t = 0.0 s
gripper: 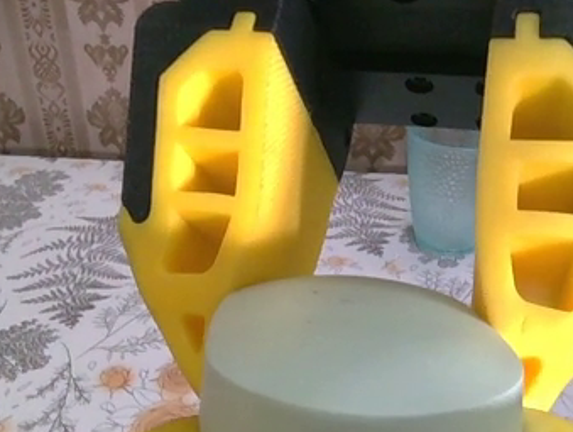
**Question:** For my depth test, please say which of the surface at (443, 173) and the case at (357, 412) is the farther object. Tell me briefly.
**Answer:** Probably the surface at (443, 173).

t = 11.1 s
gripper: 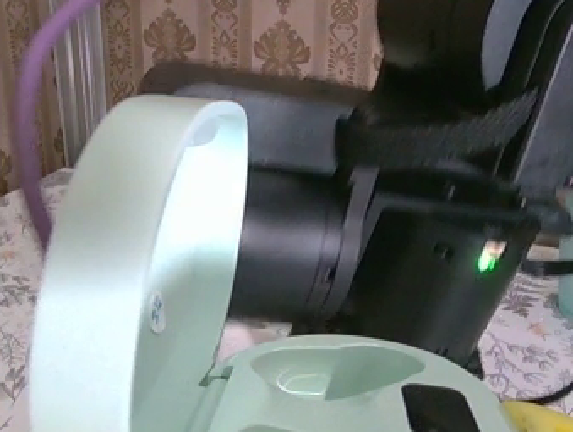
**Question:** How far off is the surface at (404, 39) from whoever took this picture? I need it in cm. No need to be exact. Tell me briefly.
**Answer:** Looks like 19 centimetres.

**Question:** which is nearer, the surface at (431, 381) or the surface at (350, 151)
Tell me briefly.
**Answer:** The surface at (431, 381) is nearer the lens.

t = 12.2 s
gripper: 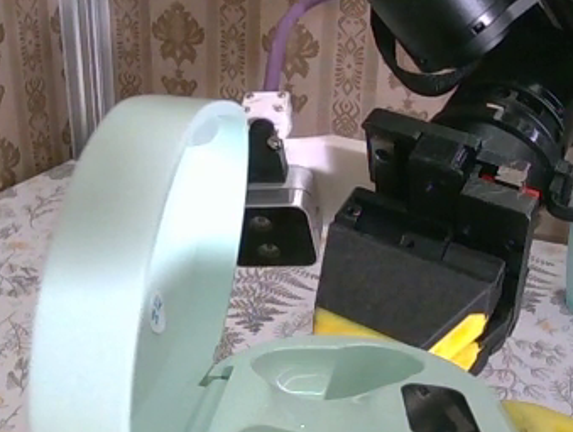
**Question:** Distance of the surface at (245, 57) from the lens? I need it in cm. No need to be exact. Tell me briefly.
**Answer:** Looks like 77 centimetres.

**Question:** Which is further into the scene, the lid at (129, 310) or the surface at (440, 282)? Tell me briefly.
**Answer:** The surface at (440, 282).

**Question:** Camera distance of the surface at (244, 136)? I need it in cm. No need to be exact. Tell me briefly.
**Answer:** Depth: 9 centimetres.

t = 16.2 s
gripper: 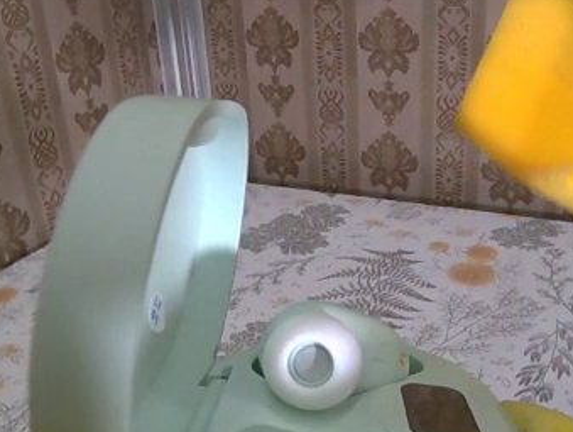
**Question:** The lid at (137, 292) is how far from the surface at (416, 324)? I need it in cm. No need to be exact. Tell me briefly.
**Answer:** They're about 46 centimetres apart.

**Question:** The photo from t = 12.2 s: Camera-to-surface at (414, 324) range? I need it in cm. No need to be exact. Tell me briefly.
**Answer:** I'd say 20 centimetres.

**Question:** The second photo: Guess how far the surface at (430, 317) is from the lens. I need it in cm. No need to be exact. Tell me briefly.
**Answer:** 19 centimetres or so.

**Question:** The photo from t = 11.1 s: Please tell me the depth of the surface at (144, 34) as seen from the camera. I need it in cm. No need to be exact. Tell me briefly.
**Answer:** Depth: 80 centimetres.

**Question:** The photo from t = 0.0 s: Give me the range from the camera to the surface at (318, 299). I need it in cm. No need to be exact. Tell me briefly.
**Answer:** Roughly 9 centimetres from the viewpoint.

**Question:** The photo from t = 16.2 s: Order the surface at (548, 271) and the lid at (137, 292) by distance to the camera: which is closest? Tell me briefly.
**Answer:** The lid at (137, 292) is closest.

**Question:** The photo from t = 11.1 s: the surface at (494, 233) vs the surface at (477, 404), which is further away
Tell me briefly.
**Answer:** The surface at (494, 233) is the farther one.

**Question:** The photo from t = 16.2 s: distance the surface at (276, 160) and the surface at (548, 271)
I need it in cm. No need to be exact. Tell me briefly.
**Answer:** Around 39 centimetres.

